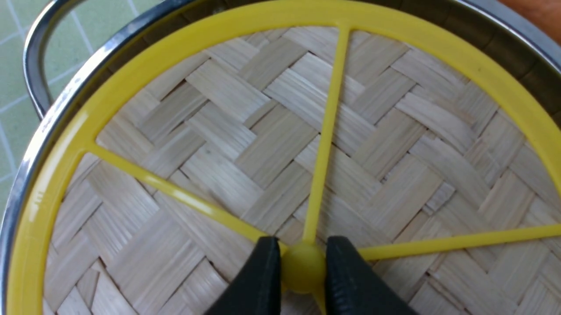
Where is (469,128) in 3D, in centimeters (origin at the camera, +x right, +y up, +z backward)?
(6.6, 1.3, -14.6)

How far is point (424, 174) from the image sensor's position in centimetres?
13.7

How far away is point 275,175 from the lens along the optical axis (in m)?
0.140

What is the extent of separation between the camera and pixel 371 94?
0.489 ft

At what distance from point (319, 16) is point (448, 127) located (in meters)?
0.071

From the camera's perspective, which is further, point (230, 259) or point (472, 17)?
point (472, 17)

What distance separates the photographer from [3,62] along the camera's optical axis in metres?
0.288

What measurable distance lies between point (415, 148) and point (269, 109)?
5.3 cm

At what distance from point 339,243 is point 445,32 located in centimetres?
10.5

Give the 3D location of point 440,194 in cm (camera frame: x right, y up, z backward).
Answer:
(5.2, -1.0, -13.6)

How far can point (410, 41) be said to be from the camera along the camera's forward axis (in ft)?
0.535

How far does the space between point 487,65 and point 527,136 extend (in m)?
0.032

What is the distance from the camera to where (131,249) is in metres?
0.131

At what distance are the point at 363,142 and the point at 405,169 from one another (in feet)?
0.056

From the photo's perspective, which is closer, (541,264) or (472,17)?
(541,264)

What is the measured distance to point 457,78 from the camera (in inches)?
6.19

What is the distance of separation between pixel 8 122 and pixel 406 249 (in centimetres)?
28.2

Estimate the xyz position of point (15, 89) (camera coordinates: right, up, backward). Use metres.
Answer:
(-0.195, 0.054, -0.284)

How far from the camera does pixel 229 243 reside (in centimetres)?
13.0

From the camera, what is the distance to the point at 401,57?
16.0 centimetres
